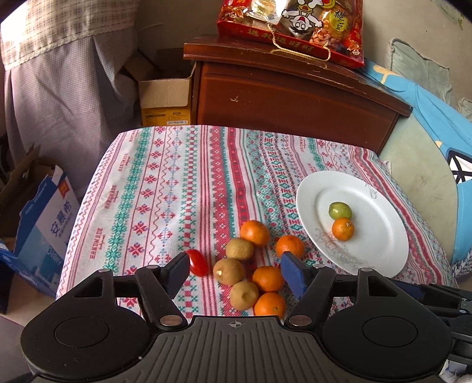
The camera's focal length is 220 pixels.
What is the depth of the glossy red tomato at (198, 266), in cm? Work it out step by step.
True size ≈ 2.8 cm
Opposite edges: (194, 249), (201, 276)
Apparent size = √((201 - 194)² + (276 - 249)²) = 28 px
Distance = focal length · true size / apparent size = 220 · 2.8 / 28 = 22.0 cm
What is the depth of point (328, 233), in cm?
27.2
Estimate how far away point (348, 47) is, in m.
0.417
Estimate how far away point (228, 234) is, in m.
0.255
